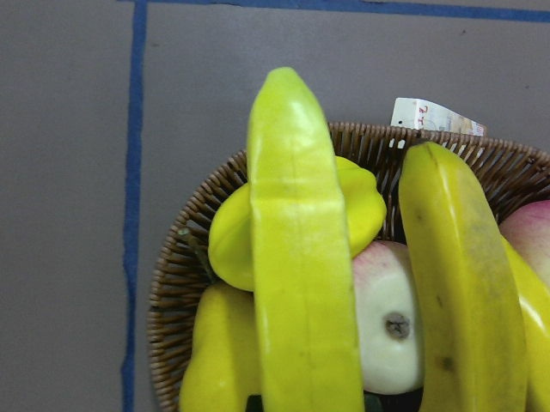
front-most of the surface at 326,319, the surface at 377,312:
the surface at 326,319
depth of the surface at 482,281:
6.5 inches
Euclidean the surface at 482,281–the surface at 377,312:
1.9 inches
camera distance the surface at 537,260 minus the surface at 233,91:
-2.8 inches
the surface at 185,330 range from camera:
8.9 inches
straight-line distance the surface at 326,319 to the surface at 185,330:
5.3 inches
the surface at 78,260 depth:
10.2 inches
